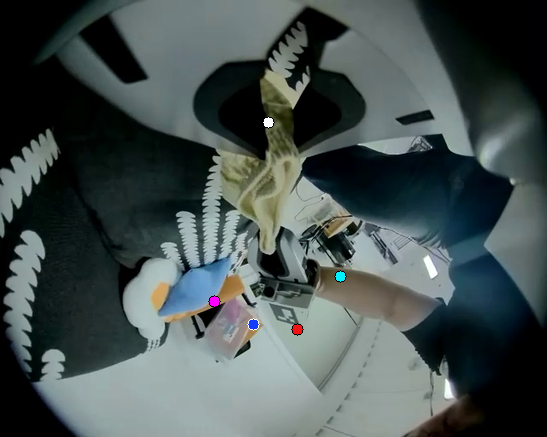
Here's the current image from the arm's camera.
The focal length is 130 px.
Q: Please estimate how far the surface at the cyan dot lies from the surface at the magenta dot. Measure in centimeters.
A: ~82.3 cm
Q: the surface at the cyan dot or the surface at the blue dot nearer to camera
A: the surface at the cyan dot
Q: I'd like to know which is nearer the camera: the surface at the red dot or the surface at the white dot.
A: the surface at the white dot
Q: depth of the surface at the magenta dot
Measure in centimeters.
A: ~72.5 cm
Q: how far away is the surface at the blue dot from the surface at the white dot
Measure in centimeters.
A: ~164.6 cm
